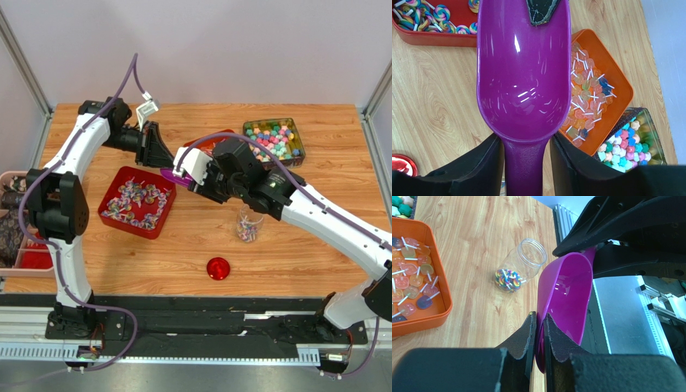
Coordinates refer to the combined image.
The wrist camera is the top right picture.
How far in front of the end effector tip, along its axis, is the purple scoop @ x=523, y=69, in mm? Roughly is fine.
28 millimetres

Verify: TCP axis passes within 19 millimetres of the purple scoop @ x=523, y=69. (yes/no)
no

